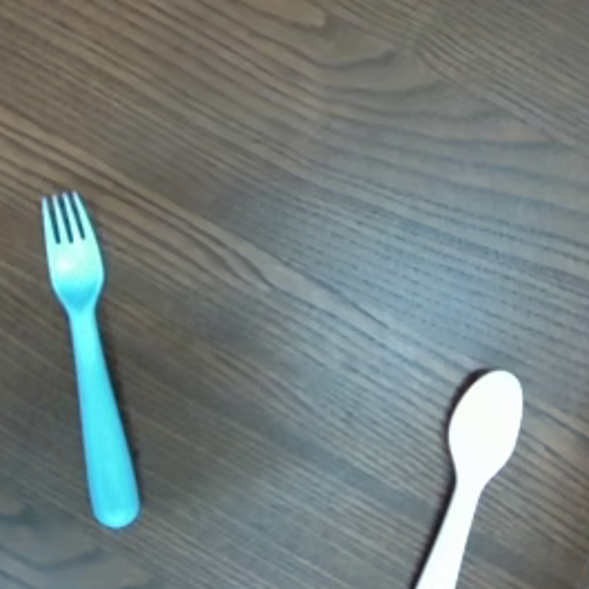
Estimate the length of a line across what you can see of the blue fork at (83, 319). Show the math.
Real size ~ 15.9 cm
Edges: (64, 193), (116, 527)
Size in pixels = sqrt((116 - 64)**2 + (527 - 193)**2) = 338 px
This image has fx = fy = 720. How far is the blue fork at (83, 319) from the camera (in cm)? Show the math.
Depth = focal length * real size / size in pixels = 720 * 15.9 / 338 = 33.9 cm
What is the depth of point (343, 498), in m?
0.35
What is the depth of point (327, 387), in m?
0.35
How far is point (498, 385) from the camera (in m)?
0.35
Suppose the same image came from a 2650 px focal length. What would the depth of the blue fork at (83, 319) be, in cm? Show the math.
Depth = focal length * real size / size in pixels = 2650 * 15.9 / 338 = 124.7 cm
